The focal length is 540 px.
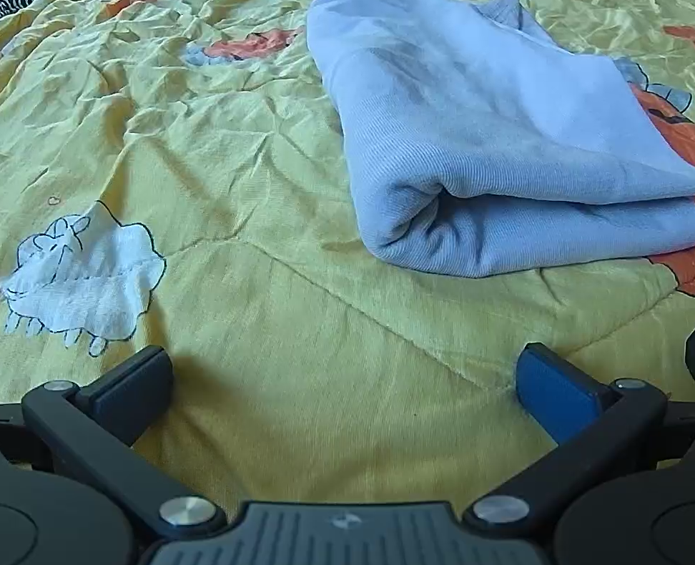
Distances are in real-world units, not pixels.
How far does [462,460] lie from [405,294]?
57mm

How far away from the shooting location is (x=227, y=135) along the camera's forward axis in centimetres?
24.2

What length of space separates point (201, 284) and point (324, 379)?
54 mm

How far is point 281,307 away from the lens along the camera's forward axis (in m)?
0.165

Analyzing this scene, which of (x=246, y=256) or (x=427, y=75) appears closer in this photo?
(x=246, y=256)

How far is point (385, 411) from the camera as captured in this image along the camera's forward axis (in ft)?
0.462

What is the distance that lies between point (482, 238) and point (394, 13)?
8.17 inches

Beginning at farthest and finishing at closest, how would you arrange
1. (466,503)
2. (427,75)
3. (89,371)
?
(427,75)
(89,371)
(466,503)

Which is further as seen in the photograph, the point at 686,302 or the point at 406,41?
the point at 406,41

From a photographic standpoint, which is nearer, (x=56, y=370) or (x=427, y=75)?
(x=56, y=370)

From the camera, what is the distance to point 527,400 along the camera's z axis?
0.136m

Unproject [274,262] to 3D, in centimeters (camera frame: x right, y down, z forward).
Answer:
(-2.4, -0.6, 17.8)

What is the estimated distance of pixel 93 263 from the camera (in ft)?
0.575

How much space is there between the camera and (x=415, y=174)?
160 mm

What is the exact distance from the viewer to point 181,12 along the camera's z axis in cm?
39.4

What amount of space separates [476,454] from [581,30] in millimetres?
390

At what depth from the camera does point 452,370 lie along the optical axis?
149 millimetres

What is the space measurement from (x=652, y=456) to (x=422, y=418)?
2.57 inches

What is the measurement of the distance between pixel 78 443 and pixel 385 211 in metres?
0.115

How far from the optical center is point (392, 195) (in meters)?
0.163

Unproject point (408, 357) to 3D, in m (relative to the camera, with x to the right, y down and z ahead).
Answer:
(0.017, 0.022, 0.152)

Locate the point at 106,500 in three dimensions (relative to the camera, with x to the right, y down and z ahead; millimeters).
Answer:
(-31, 29, 61)

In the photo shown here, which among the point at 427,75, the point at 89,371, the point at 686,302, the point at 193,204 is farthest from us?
the point at 427,75
